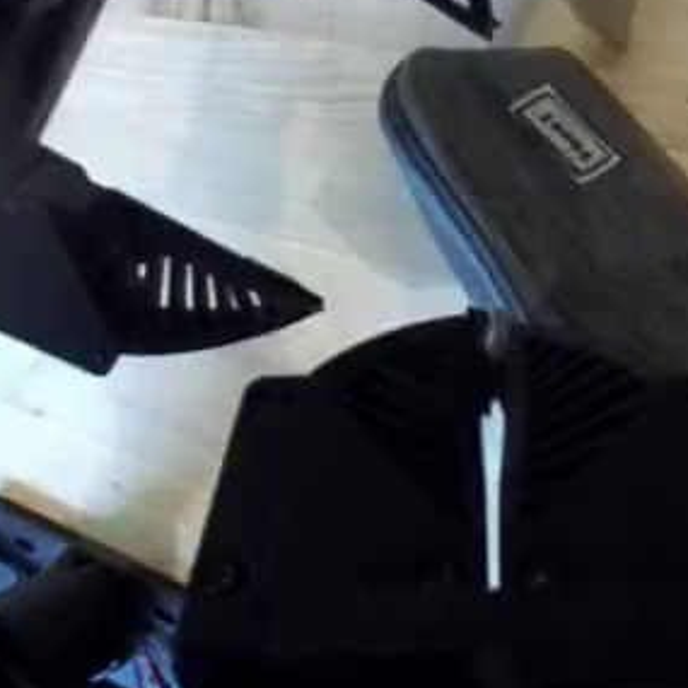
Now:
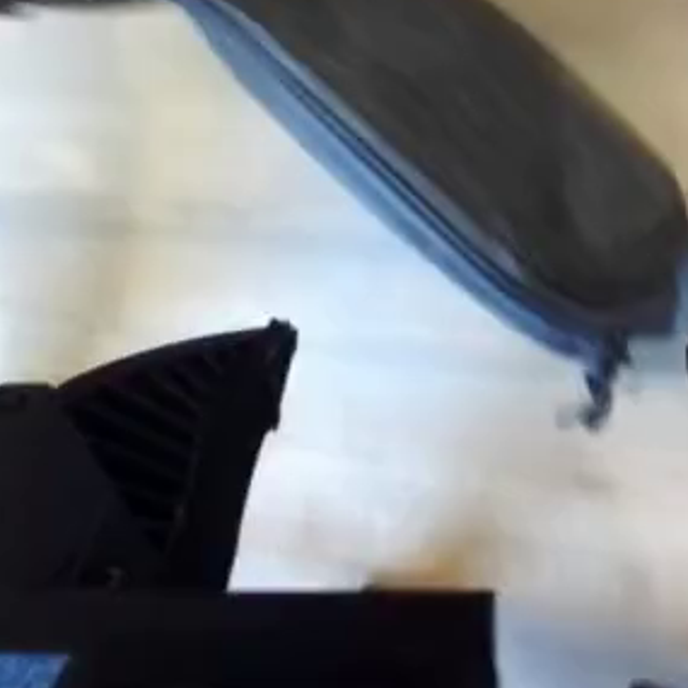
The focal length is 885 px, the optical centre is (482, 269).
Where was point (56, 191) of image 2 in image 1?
hidden
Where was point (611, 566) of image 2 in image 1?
out of view
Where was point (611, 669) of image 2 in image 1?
out of view
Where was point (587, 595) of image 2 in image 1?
out of view
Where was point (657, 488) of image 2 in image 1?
out of view
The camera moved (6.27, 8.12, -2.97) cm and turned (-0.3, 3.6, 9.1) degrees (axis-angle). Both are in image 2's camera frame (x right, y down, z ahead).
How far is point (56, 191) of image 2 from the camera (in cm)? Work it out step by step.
Match in image 1: hidden, so can't triangulate
Estimated depth ≈ 46.1 cm
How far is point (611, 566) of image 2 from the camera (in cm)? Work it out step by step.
Match in image 1: out of view, so can't triangulate
Estimated depth ≈ 37.9 cm
